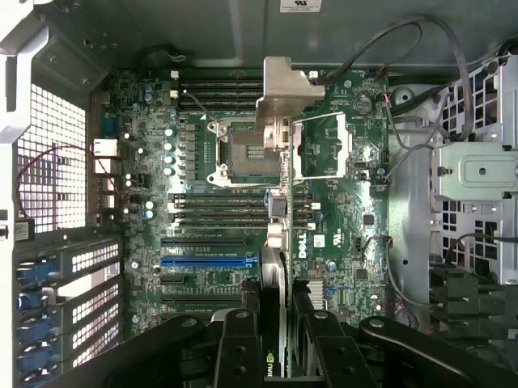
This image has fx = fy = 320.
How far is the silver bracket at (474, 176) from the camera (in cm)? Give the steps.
True size ≈ 4.8 cm
Opposite edges: (474, 142), (474, 200)
Size in the image = 200 − 142 = 58 px
Distance from the camera = focal length × true size / size in the image = 320 × 4.8 / 58 = 26.5 cm
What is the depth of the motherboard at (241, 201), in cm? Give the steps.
True size ≈ 28.4 cm
Opposite edges: (121, 204), (387, 198)
Size in the image = √((387 − 121)² + (204 − 198)²) = 266 px
Distance from the camera = focal length × true size / size in the image = 320 × 28.4 / 266 = 34.2 cm
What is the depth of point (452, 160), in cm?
26.1
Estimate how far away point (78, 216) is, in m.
0.292
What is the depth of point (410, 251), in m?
0.355
